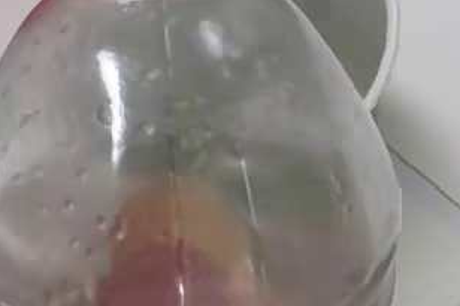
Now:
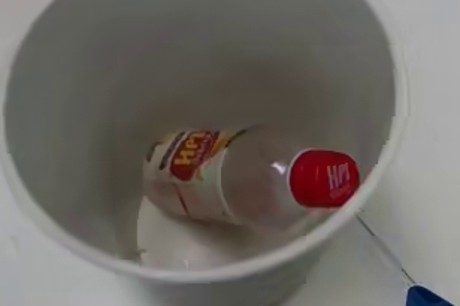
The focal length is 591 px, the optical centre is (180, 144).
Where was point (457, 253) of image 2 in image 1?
out of view
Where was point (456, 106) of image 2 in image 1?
out of view
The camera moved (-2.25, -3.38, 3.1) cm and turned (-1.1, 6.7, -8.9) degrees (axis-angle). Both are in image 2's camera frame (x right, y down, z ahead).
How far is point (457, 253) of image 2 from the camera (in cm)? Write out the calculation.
In image 1: out of view, so can't triangulate
Estimated depth ≈ 45.5 cm
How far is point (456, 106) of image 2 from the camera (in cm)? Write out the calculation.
In image 1: out of view, so can't triangulate
Estimated depth ≈ 51.0 cm
